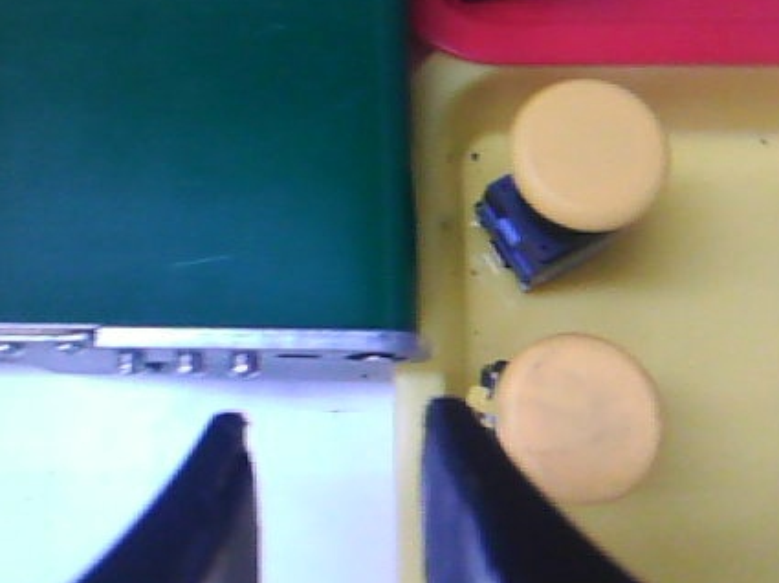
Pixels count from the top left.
[request] The location of the yellow tray at (763, 292): how do I move the yellow button at (587, 140) there, using the camera's left/right, up/down and forward/back? Report lengths in cm.
[reply] Right: 7 cm, down: 4 cm, forward: 6 cm.
[request] Is the yellow button more than 9 cm in width?
[reply] Nope.
